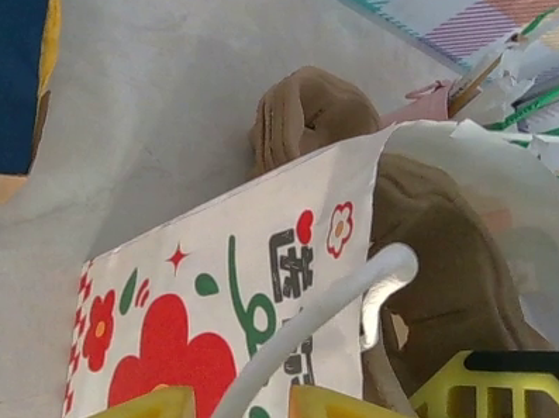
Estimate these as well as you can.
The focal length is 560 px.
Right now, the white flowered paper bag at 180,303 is 0.121 metres from the gripper tips.
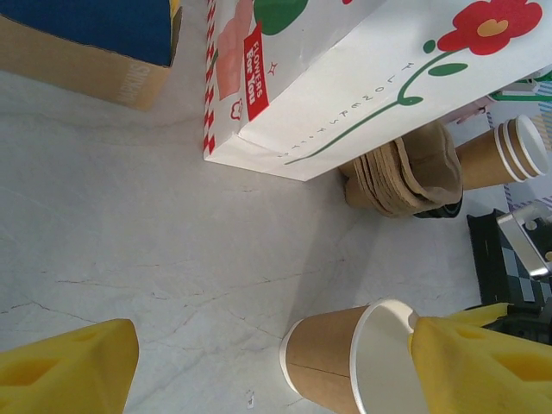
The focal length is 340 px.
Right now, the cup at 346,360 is 0.136 metres from the gripper tips.
